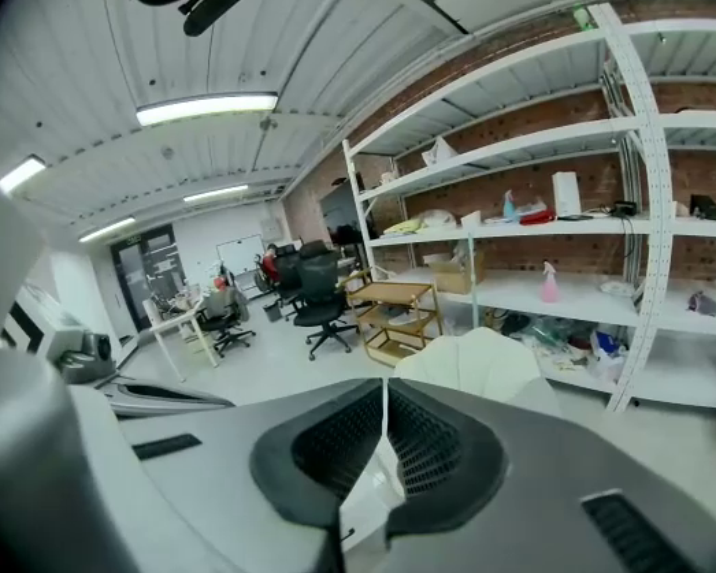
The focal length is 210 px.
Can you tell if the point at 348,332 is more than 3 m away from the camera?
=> No.
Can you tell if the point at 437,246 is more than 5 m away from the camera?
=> No.
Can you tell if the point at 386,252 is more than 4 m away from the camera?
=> No.
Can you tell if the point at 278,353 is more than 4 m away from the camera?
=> No.
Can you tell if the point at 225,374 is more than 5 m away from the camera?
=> No.
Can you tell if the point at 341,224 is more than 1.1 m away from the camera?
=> Yes.
